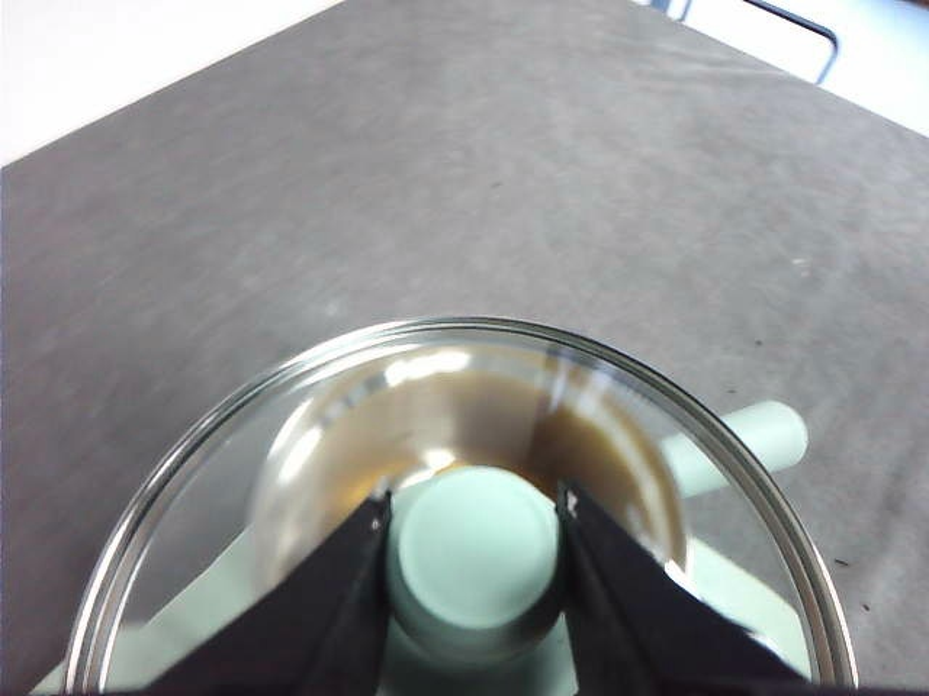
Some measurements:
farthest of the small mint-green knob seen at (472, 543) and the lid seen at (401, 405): The lid
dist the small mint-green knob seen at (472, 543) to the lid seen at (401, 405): 7.1 centimeters
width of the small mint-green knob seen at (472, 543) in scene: 2.7 centimeters
